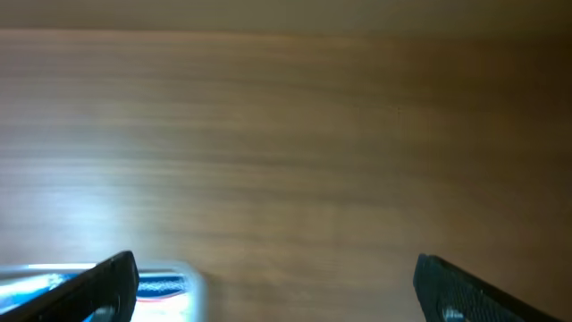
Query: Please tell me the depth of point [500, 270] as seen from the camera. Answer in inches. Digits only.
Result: 14.1
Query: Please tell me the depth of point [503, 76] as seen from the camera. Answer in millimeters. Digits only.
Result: 459
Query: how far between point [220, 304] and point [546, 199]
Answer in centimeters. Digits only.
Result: 45.2
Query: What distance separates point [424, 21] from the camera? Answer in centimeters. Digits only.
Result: 45.6
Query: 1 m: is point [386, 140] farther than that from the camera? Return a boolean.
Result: false
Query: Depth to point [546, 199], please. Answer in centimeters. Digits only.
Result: 39.1
